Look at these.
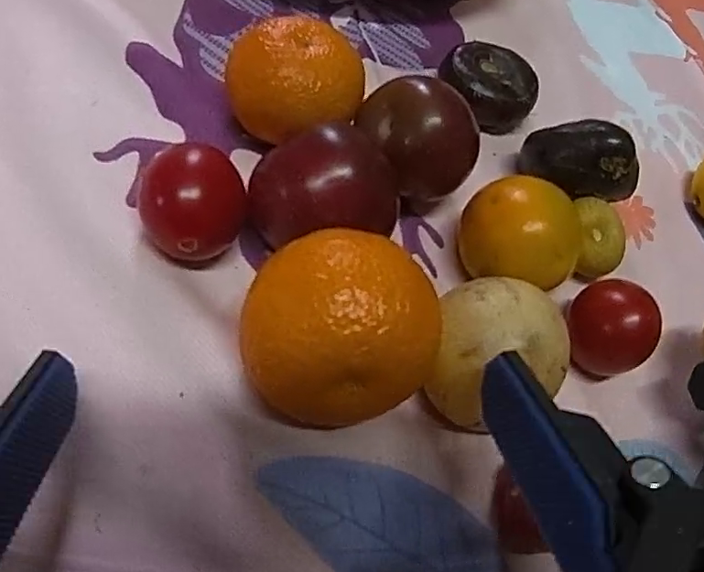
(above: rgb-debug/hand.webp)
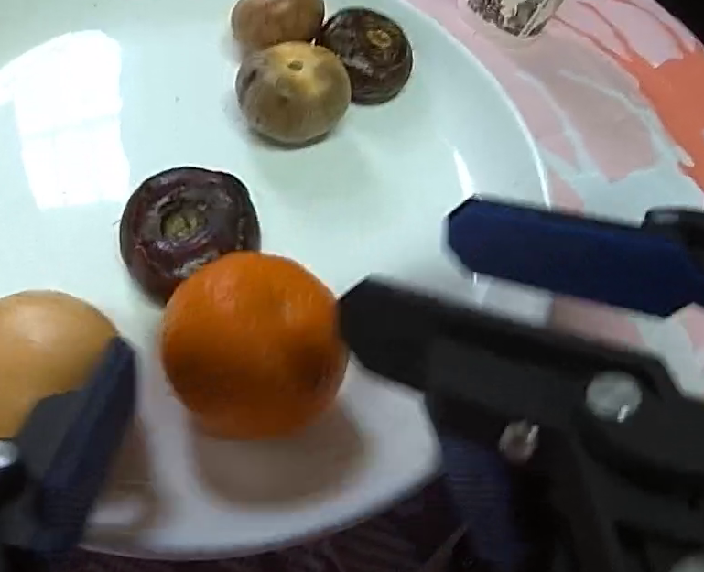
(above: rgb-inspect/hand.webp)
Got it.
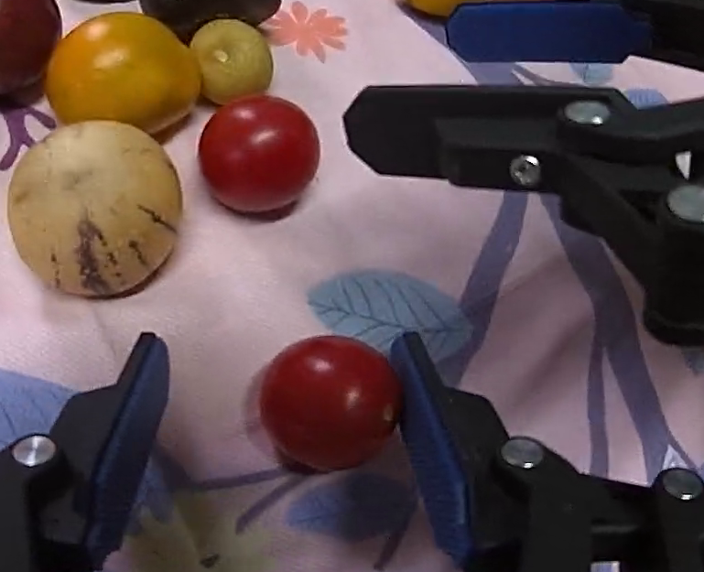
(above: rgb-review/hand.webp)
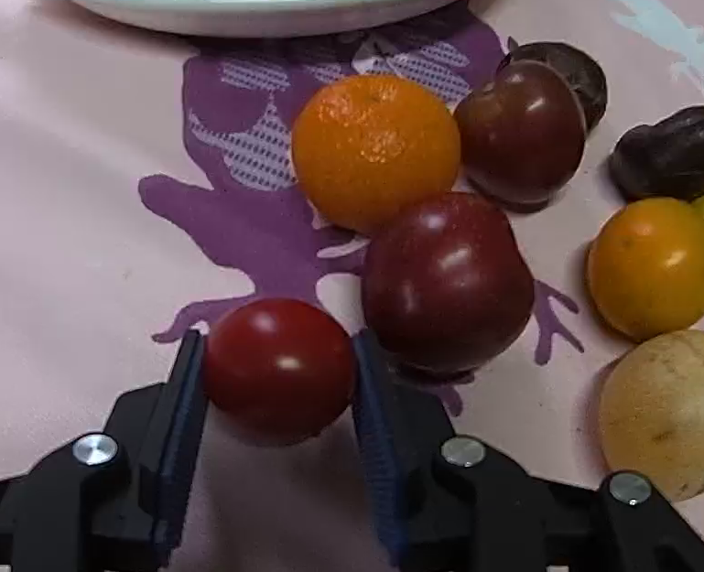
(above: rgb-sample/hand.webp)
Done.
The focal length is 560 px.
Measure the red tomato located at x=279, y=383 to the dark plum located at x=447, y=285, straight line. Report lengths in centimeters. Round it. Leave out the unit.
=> 4
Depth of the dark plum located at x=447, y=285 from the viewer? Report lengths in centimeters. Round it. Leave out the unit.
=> 11
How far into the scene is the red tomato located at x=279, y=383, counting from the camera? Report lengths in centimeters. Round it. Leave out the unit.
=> 11
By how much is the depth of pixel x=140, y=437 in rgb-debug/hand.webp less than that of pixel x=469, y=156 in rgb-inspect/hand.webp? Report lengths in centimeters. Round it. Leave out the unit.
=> 9
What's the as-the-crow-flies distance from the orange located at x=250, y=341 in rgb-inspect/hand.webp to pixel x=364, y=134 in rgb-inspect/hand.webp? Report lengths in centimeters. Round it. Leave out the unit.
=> 13
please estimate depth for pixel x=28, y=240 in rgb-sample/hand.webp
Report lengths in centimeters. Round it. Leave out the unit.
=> 14
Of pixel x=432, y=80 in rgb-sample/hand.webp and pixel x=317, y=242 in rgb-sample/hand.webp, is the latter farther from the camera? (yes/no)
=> no
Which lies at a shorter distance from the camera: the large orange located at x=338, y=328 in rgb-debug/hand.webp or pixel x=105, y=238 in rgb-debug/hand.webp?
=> large orange located at x=338, y=328 in rgb-debug/hand.webp
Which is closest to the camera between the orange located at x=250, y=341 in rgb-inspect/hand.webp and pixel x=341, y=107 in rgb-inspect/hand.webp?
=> orange located at x=250, y=341 in rgb-inspect/hand.webp
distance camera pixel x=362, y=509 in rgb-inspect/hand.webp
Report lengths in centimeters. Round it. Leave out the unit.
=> 12
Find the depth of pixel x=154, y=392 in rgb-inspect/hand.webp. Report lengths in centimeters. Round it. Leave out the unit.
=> 15
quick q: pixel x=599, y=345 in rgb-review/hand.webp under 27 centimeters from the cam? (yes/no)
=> yes
